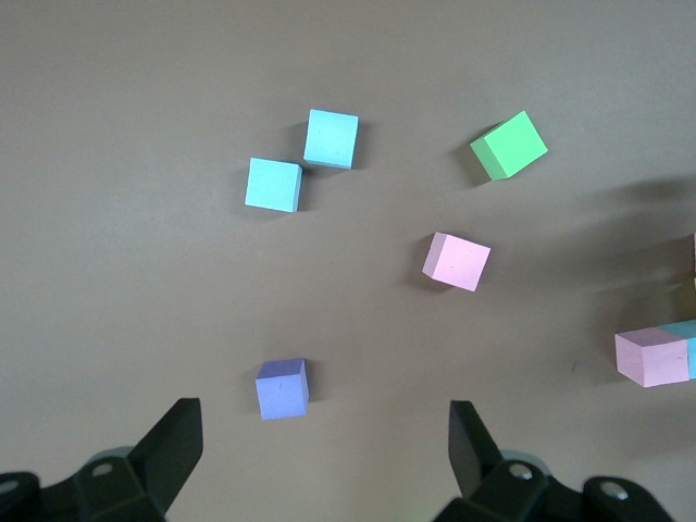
(1) please estimate depth for the spot at (x=30, y=65)
(in cm)
Solution: The spot at (x=30, y=65) sits about 55.5cm away.
(2) I want to know how far the spot at (x=560, y=135) is from the camera. (in cm)
Solution: Roughly 58.3cm from the viewpoint.
(3) Does the spot at (x=479, y=288) or the spot at (x=501, y=169) sit farther from the camera?
Solution: That's the spot at (x=479, y=288).
(4) Looking at this photo, what's the depth of the spot at (x=610, y=375) (cm)?
Solution: Its depth is about 63.5cm.
(5) Please determine how far apart the spot at (x=610, y=375) and the spot at (x=582, y=117) are. (in cm)
Solution: ~38.4cm
